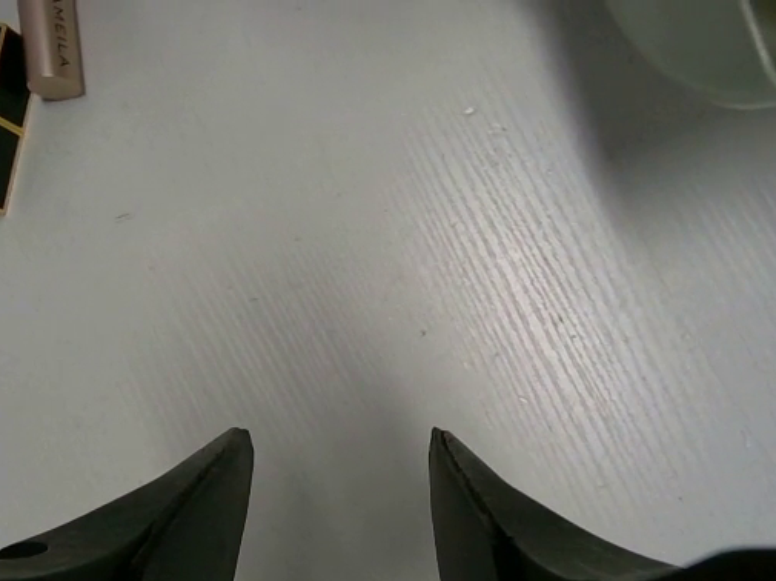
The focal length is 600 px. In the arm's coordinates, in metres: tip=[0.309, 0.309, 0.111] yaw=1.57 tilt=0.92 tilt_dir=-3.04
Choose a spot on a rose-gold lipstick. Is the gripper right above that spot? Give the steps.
Rose-gold lipstick: pixel (49, 46)
Where the gripper would land: (380, 424)
Gap right in the picture ≈ -0.134 m
Gap up in the picture ≈ 0.154 m
Picture right, in the arm's axes = (cos(yaw), sin(yaw)) = (cos(1.57), sin(1.57)) = (0.001, 1.000)
Picture up, in the arm's axes = (-sin(yaw), cos(yaw)) = (-1.000, 0.001)
Move = gap right · picture right + gap up · picture up = -0.134 · (0.001, 1.000) + 0.154 · (-1.000, 0.001) = (-0.154, -0.134) m
Target = tip + move = (0.309, 0.309) + (-0.154, -0.134) = (0.155, 0.175) m
Length of the move = √((-0.154)² + (-0.134)²) = 0.204 m
Lined up (within 0.02 m)? 0.204 ≥ 0.02, so no
